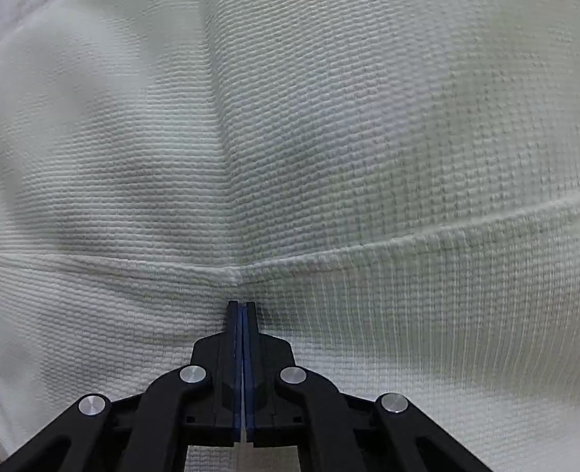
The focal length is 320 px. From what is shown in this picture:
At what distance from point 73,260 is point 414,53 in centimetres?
16.7

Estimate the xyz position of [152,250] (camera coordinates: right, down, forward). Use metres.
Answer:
(-0.055, 0.006, 0.120)

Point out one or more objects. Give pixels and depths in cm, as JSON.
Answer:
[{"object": "garment", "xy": [292, 127], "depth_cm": 11.2}]

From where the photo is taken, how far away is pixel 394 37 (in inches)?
4.01

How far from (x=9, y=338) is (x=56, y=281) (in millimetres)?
59

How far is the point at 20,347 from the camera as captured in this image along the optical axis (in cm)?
11.9

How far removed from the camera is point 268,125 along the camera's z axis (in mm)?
114

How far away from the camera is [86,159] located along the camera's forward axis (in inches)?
4.82

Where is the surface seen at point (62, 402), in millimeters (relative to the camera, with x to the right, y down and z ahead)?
(-109, 86, 114)

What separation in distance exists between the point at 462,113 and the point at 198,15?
0.407 ft

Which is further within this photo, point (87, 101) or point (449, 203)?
point (87, 101)

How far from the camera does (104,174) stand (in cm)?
12.1

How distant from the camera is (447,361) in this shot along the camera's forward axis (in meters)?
0.111

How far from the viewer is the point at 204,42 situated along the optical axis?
12.2cm

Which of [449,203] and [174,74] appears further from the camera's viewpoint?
[174,74]

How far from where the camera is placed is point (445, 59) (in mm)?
98

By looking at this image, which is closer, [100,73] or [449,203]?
[449,203]

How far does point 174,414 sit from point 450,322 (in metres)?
0.098
